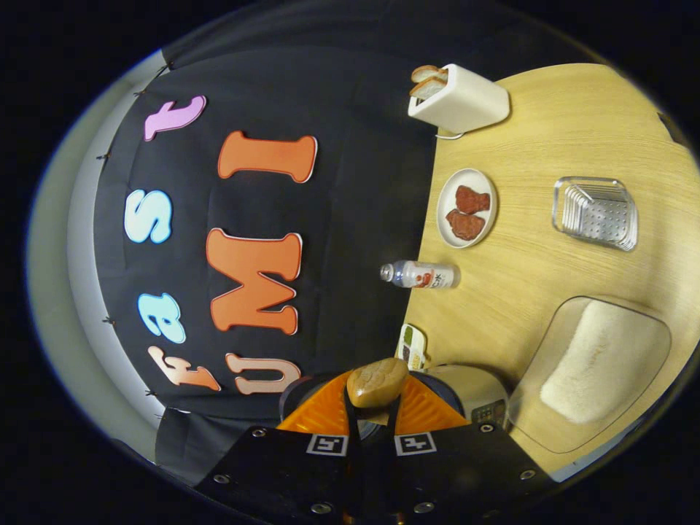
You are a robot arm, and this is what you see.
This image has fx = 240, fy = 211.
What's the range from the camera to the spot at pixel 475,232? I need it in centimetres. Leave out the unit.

46.6

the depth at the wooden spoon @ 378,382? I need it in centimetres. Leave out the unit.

9.9

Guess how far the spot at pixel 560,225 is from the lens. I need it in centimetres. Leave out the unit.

25.4

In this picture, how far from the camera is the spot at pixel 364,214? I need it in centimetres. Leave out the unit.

71.7

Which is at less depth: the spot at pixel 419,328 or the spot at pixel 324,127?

spot at pixel 324,127

